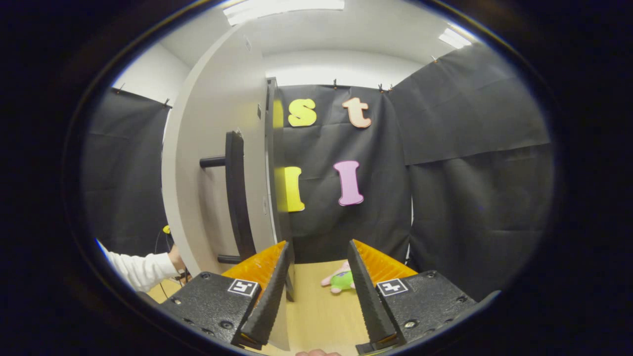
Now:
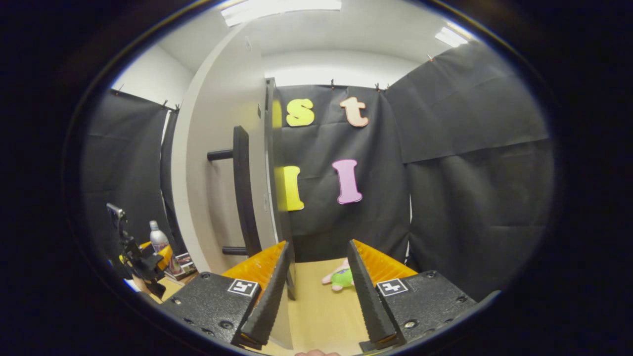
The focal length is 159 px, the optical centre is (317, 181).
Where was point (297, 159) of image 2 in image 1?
[298, 160]
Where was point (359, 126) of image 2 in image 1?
[362, 127]
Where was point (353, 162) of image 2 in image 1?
[355, 163]
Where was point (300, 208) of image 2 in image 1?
[301, 209]
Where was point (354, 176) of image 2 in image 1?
[356, 178]
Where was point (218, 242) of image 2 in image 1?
[212, 248]
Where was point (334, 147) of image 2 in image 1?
[336, 148]
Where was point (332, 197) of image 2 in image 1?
[333, 198]
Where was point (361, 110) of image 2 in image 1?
[363, 110]
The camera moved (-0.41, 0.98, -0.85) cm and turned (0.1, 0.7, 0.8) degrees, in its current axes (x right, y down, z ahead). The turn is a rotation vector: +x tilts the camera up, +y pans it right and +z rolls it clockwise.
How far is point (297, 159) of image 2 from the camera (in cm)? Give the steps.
Match in image 1: (298, 160)
Lens distortion: small
Corrected for the turn = (298, 160) rotated by (-0.1, -0.7, -0.8) degrees = (296, 161)
Shift in y = 161 - 159 = 2 px, too small to triangulate
Estimated depth ≈ 105.1 cm
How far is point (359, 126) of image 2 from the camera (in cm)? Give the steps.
Match in image 1: (362, 127)
Lens distortion: too large to triangulate
Estimated depth ≈ 106.6 cm
